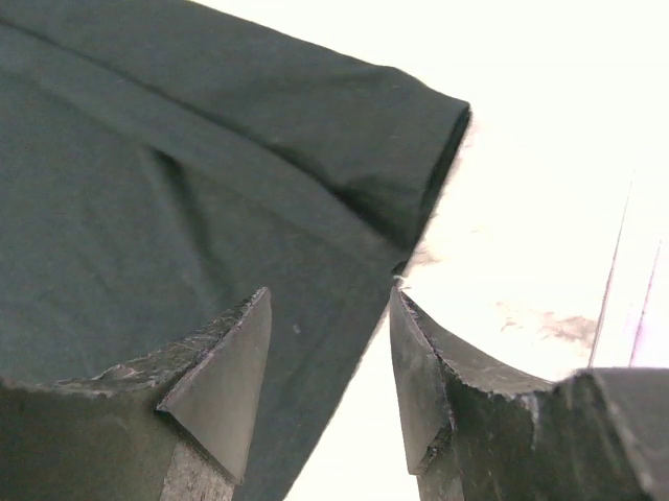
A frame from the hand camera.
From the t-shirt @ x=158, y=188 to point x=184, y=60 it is 7.7 cm.
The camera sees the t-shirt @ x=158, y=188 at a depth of 24.8 cm.
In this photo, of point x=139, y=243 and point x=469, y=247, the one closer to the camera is point x=469, y=247.
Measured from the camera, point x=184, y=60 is 23.9 cm away.
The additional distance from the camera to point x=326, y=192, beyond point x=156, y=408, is 14.3 cm.
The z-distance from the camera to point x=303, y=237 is 22.5 cm.
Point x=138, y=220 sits 25.4 cm from the camera.
